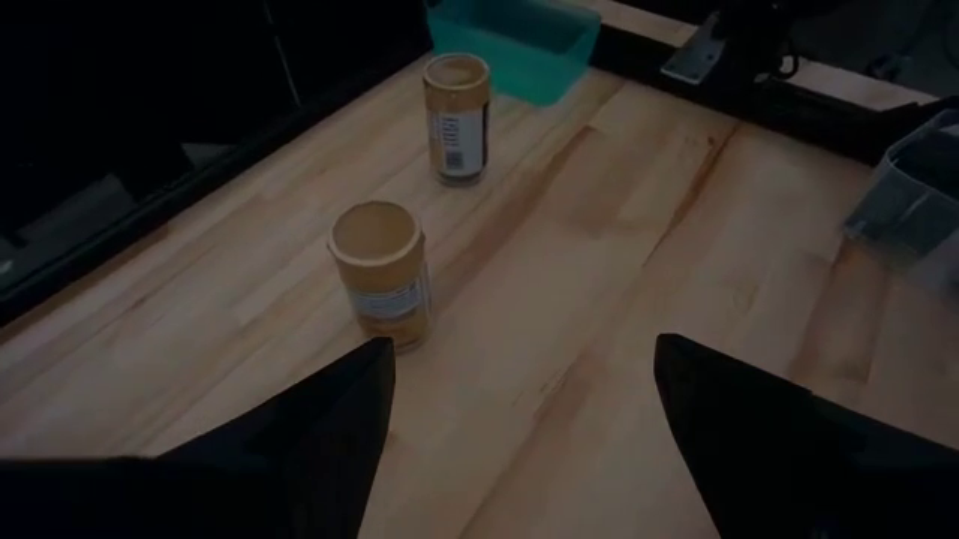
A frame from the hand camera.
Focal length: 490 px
the tan-lidded jar at <378, 240> distance along gripper axis ... 7.7 in
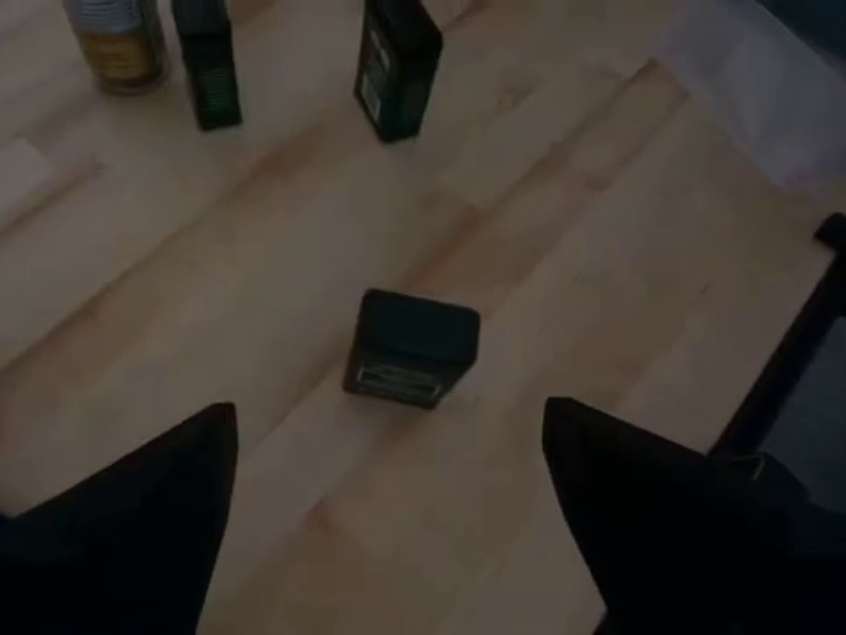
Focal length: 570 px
the tan-lidded jar distance along gripper axis ... 13.3 in
